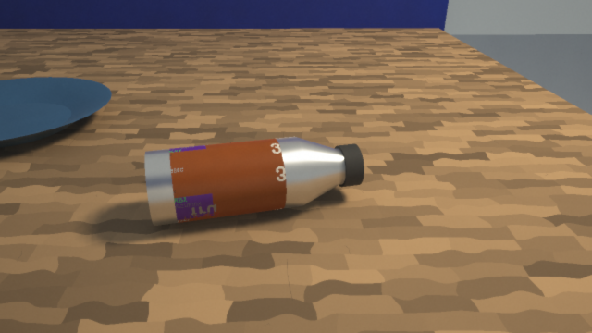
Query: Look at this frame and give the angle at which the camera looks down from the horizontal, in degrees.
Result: 27°
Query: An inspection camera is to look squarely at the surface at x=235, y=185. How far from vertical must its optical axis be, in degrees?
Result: 72°
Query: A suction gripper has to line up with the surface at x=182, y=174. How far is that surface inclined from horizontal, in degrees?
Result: 46°
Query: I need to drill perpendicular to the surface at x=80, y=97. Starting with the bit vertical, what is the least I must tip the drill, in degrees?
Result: 24°
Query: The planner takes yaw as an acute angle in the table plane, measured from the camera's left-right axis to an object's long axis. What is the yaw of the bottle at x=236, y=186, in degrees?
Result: 15°
